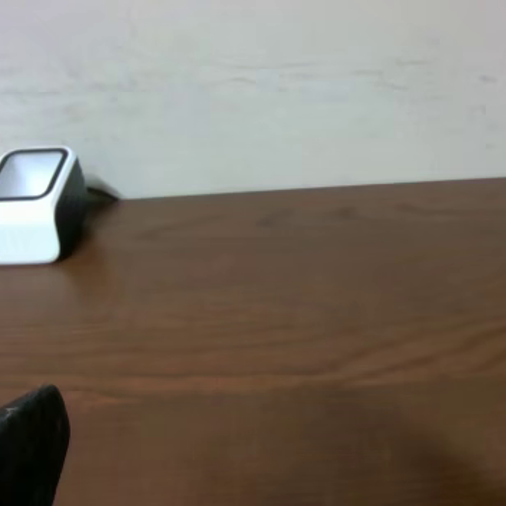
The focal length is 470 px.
[request] How far do I shift left or right to line up with the scanner, in centimetres?
[reply] left: 26.6 cm
[request] What's the distance to the scanner from the camera position, in centimetres?
[reply] approx. 44.5 cm
